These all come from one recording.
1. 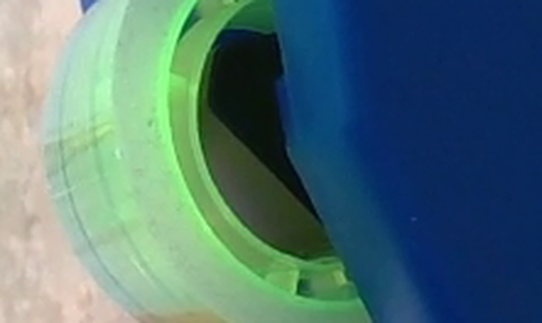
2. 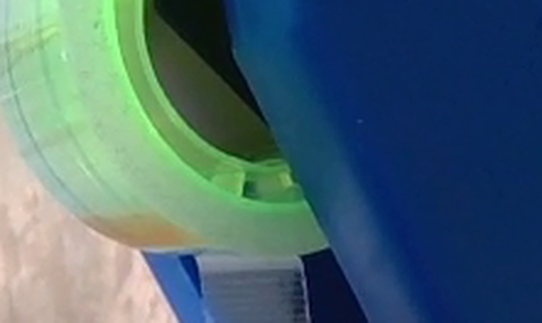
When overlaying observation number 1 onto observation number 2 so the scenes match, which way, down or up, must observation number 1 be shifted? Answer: up
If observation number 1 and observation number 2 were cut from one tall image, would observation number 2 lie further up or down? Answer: down
